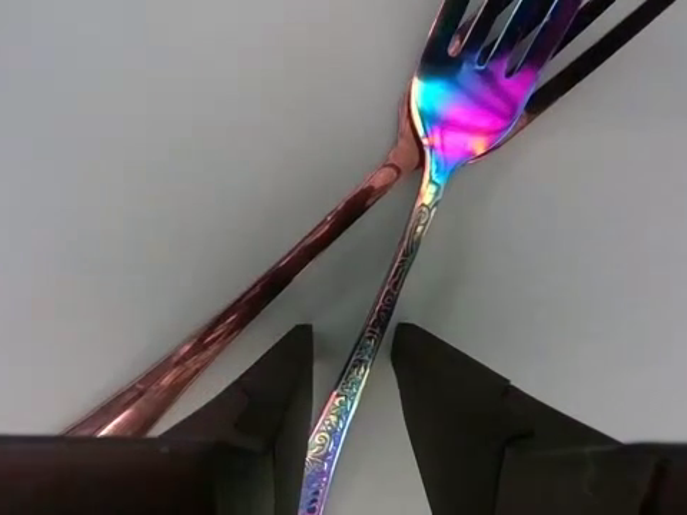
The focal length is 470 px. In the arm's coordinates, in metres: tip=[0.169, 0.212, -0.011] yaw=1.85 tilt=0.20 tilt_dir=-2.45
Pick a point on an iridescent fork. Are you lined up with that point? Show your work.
Iridescent fork: at (457, 106)
Where the gripper would land: (353, 342)
Error right in the image ~ 0.020 m
Error up in the image ~ 0.052 m
Image right, in the arm's axes = (cos(yaw), sin(yaw)) = (cos(1.85), sin(1.85)) = (-0.276, 0.961)
Image up, in the arm's axes = (-sin(yaw), cos(yaw)) = (-0.961, -0.276)
Move = error right * image right + error up * image up = 0.020 * (-0.276, 0.961) + 0.052 * (-0.961, -0.276) = (-0.055, 0.005) m
New position = tip + move = (0.169, 0.212) + (-0.055, 0.005) = (0.114, 0.217) m
Distance to move = sqrt((-0.055)**2 + 0.005**2) = 0.055 m
Lined up (within 0.02 m)? 0.055 >= 0.02, so no
